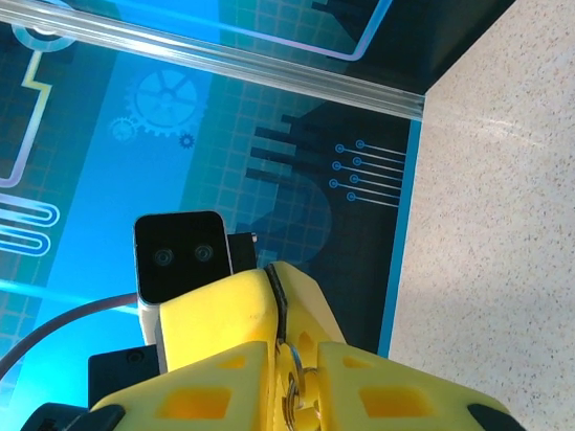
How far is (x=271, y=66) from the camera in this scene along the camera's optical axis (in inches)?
31.59

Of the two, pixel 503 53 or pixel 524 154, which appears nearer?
pixel 524 154

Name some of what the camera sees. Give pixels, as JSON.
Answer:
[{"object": "silver key ring", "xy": [303, 401]}]

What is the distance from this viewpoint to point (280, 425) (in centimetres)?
10.6

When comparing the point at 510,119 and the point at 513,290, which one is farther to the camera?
the point at 510,119

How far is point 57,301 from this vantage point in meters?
0.71

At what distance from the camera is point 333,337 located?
0.347 feet

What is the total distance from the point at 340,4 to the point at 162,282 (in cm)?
58.1

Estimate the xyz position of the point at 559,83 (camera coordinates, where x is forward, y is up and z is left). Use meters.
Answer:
(0.401, 0.131, -0.270)

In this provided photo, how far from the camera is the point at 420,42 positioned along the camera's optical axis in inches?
26.16

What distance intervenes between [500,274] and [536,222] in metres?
0.07

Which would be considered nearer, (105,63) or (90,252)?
(90,252)

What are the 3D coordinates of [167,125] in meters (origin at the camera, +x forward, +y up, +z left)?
(0.785, 0.175, 0.232)

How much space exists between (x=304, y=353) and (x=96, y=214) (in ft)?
2.41

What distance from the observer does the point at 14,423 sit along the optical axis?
675 mm

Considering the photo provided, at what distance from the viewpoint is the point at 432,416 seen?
62 mm

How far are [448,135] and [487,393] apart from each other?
37.7cm

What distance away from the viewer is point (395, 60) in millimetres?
725
